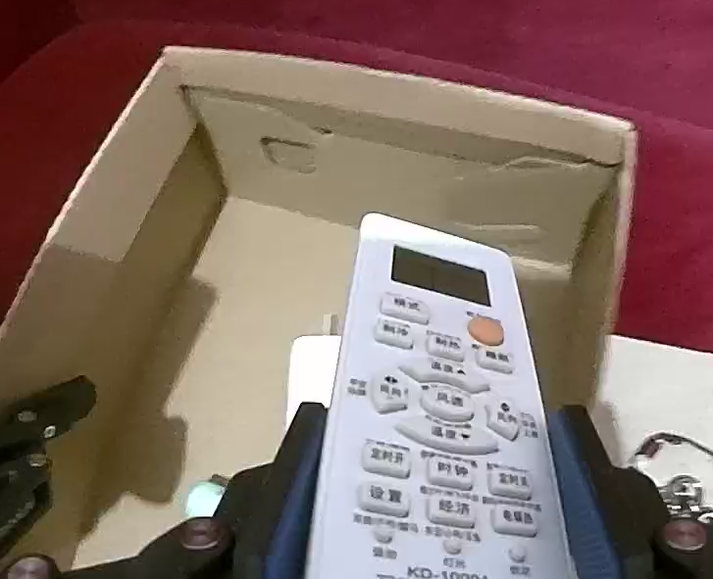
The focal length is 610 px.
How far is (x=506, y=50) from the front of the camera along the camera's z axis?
38.5 cm

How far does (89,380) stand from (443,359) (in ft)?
0.600

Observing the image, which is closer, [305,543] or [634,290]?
[305,543]

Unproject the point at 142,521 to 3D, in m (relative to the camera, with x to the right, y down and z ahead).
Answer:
(-0.112, 0.117, 0.278)

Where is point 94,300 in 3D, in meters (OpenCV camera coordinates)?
(-0.117, 0.006, 0.251)

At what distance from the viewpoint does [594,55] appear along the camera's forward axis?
35.7 cm

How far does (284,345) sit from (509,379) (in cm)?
20.0

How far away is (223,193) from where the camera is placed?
352mm

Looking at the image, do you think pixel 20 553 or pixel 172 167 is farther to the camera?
pixel 172 167

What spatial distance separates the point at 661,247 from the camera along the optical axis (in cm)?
31.0

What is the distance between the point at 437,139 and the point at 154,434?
0.204 m

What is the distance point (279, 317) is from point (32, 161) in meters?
0.253

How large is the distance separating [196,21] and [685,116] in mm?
398

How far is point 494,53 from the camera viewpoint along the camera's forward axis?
1.288 feet

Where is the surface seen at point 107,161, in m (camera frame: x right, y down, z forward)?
(-0.110, -0.054, 0.244)

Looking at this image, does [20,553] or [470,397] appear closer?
[470,397]

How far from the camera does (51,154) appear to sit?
0.411 meters

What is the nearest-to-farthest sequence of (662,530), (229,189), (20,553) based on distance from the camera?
(662,530) → (20,553) → (229,189)

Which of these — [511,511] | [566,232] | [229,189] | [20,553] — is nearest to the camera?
[511,511]

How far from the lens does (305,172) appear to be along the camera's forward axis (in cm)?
31.3

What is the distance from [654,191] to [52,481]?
14.36 inches

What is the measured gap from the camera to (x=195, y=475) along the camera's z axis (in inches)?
11.29

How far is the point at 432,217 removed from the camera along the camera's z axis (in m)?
0.307
